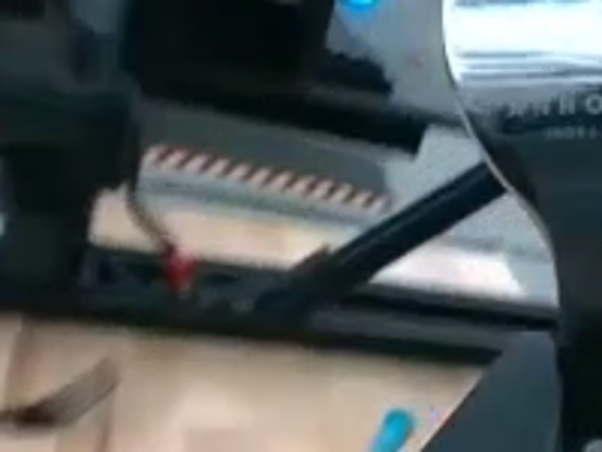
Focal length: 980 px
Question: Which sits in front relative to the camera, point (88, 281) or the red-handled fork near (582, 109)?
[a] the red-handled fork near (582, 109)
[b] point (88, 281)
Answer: [a] the red-handled fork near (582, 109)

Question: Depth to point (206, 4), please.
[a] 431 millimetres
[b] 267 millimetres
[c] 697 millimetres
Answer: [b] 267 millimetres

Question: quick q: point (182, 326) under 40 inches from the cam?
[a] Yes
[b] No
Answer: [a] Yes

